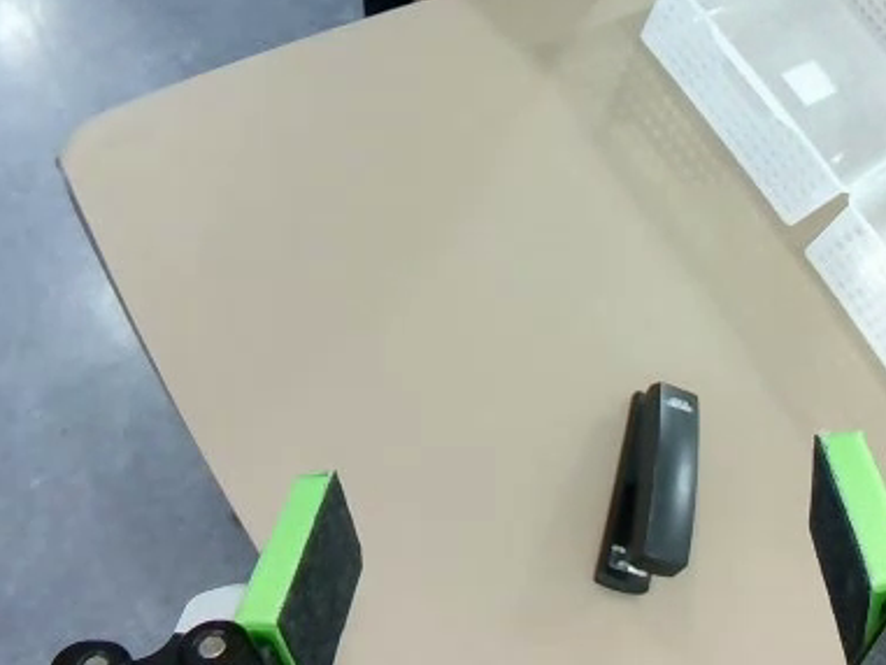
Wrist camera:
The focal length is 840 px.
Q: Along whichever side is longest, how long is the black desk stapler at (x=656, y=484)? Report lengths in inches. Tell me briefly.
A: I'd guess 4.8 inches.
